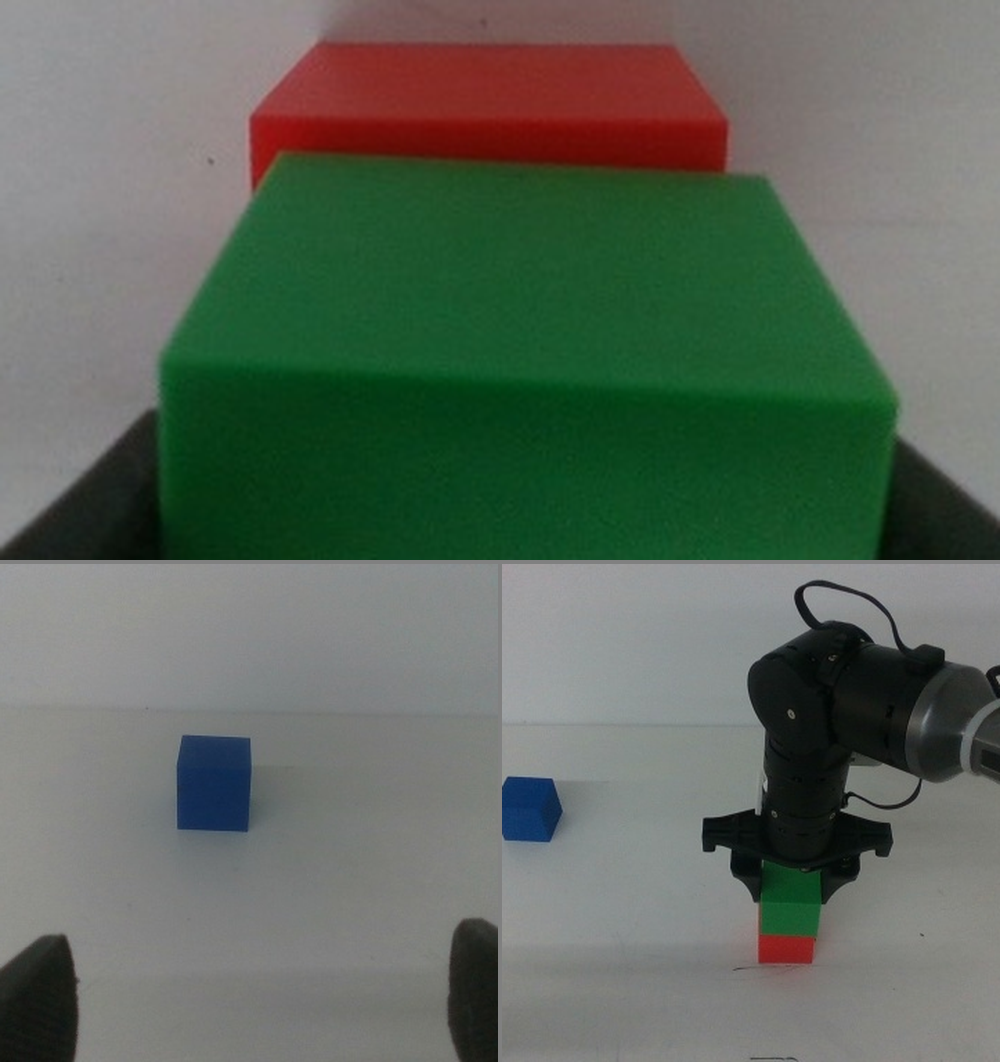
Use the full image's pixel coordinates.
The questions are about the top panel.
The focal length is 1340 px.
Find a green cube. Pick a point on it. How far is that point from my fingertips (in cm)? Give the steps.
Where the fingertips would meet: pixel (500, 508), depth ≈ 11.9 cm
Green cube: pixel (527, 421), depth ≈ 9.9 cm
Forward = object depth - fingertip depth = 9.9 - 11.9 = -2.0 cm
Right of the fingertips ≈ 0.1 cm
Down from the fingertips ≈ -1.2 cm
Total distance = sqrt(forward^2 + right^2 + down^2) = sqrt((-2.0)^2 + 0.1^2 + (-1.2)^2) = 2.3 cm
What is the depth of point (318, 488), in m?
0.101
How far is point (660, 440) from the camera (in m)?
0.099
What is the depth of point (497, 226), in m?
0.131
